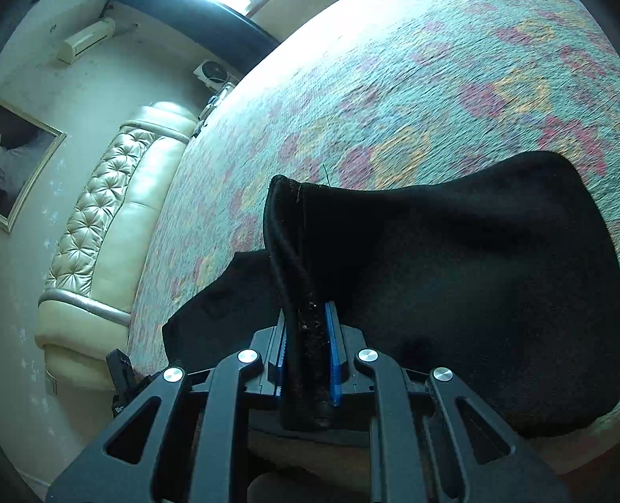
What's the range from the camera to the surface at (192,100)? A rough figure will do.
197 cm

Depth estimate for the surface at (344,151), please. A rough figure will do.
30 cm

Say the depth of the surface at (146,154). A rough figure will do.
132 cm

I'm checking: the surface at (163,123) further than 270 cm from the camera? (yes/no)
no

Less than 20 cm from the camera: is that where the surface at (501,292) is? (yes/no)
yes

